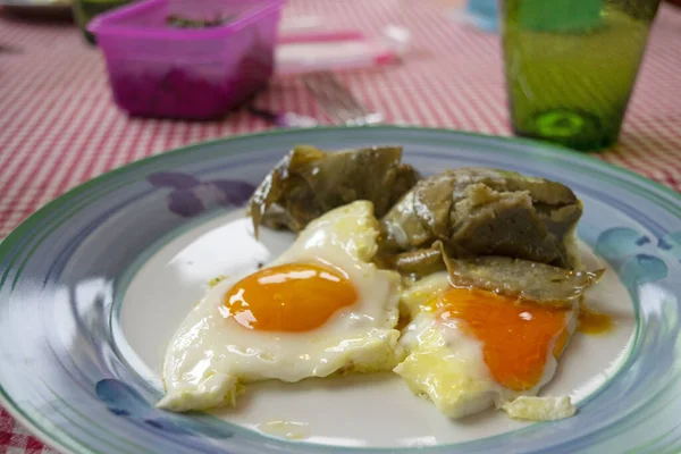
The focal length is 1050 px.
Question: Give the depth of the egg yolk at [507, 333] relative to the camera. (Unit: cm)
Answer: around 35.9 cm

Question: So how long's the green glass base at [569, 129]? (Unit: cm)
Answer: around 5.4 cm

Question: Determine the length of the egg yolk at [507, 333]. (Unit: cm)
Answer: around 4.6 cm

Question: how far away is the green glass base at [569, 129] from the egg yolk at [507, 333]
(Unit: cm)
Answer: around 21.3 cm

Question: Which one is closer up, the fried egg at [289, 317] or the green glass base at [569, 129]?
Answer: the fried egg

Question: Where along the depth axis is the metal fork at [338, 100], counting from the camera? (Unit: cm)
Answer: around 62.0 cm

